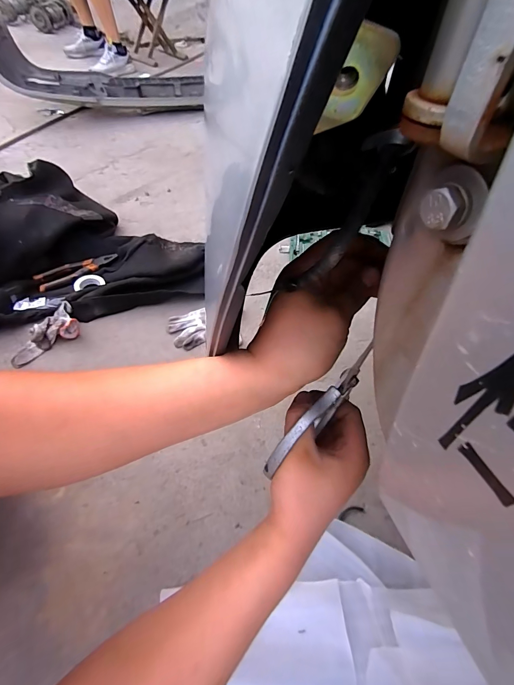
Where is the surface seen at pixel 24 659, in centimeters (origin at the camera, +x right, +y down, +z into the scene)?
(-32.6, 44.5, 47.2)

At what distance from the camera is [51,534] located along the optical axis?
56.1 centimetres

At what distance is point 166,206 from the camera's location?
115.5 cm

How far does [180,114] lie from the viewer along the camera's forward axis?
1622mm

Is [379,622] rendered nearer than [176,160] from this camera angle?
Yes

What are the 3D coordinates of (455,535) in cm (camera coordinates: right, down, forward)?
(15.3, 15.0, 26.1)

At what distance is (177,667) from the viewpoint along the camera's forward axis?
0.249 meters

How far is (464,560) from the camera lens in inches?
9.80

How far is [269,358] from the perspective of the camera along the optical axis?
26.3 centimetres

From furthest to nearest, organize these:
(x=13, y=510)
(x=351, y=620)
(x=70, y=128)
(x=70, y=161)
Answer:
1. (x=70, y=128)
2. (x=70, y=161)
3. (x=13, y=510)
4. (x=351, y=620)

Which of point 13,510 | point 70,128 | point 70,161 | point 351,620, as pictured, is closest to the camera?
point 351,620

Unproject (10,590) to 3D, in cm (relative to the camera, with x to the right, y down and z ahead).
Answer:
(-38.2, 38.4, 52.1)

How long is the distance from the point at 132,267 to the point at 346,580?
0.792m

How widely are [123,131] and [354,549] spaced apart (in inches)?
69.81

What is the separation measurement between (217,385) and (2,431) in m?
0.162

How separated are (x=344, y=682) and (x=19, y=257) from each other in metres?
1.006

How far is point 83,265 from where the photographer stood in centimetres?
90.1

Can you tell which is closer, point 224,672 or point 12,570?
point 224,672

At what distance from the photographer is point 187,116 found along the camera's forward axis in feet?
5.298

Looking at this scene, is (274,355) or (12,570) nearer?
(274,355)

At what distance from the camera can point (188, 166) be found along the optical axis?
132.5cm

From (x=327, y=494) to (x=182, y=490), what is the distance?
391 millimetres

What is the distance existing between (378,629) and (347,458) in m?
0.363
